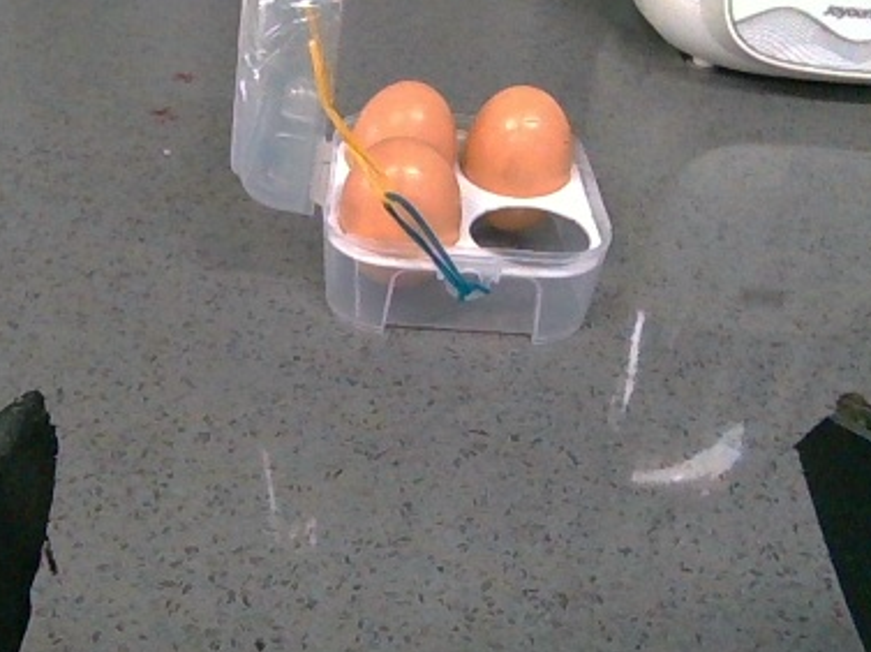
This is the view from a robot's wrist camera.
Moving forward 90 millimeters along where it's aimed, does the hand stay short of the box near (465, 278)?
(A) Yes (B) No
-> A
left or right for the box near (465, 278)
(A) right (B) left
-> A
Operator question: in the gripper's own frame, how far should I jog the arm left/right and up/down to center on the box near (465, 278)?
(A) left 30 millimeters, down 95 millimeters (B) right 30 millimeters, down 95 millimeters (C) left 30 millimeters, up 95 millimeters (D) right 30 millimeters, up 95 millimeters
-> B
